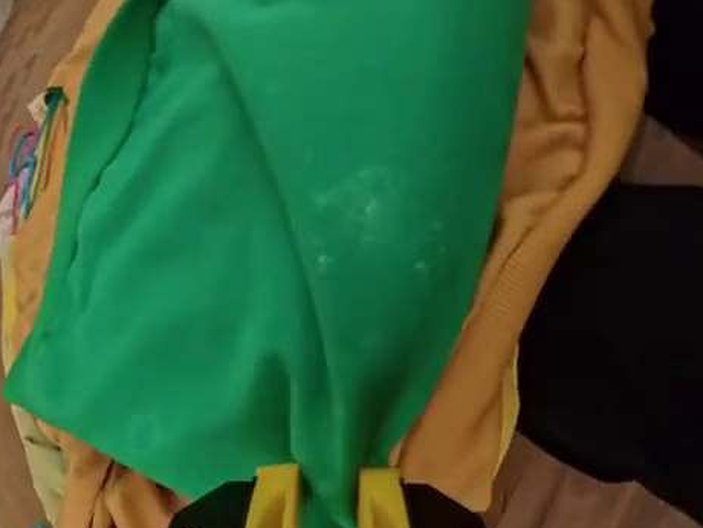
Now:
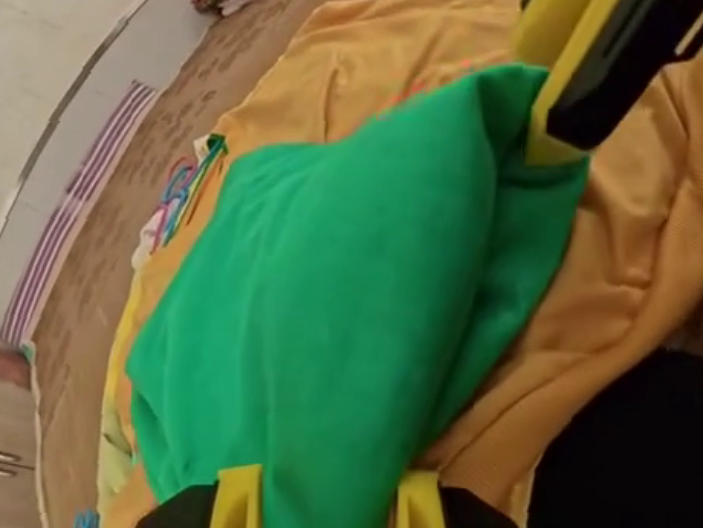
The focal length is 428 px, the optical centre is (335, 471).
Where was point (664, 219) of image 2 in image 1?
[581, 55]
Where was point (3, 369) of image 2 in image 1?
out of view
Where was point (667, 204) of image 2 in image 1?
[580, 41]
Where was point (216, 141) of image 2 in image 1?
[54, 94]
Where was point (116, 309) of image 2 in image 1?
out of view
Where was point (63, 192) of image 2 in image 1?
out of view
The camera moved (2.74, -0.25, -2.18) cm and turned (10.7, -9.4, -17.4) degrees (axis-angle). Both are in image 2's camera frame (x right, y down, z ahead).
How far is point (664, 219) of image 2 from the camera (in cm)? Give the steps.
In image 1: (581, 55)
Lens distortion: too large to triangulate
Estimated depth ≈ 14.6 cm
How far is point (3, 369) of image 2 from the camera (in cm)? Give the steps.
In image 1: out of view, so can't triangulate
Estimated depth ≈ 136.8 cm
